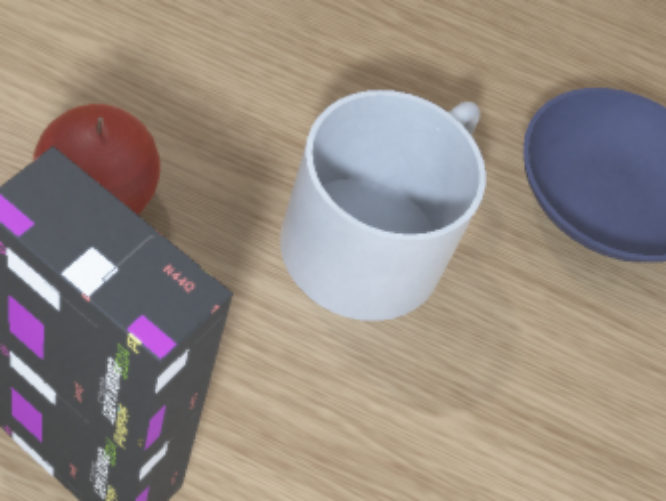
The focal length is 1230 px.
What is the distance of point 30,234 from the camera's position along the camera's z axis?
0.415m

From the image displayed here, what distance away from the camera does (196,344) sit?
0.424m

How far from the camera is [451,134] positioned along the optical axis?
2.030 feet

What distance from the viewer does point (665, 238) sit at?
69.1 centimetres

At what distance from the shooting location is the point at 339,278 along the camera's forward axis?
607 millimetres

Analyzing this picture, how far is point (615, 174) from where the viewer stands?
71.3 centimetres
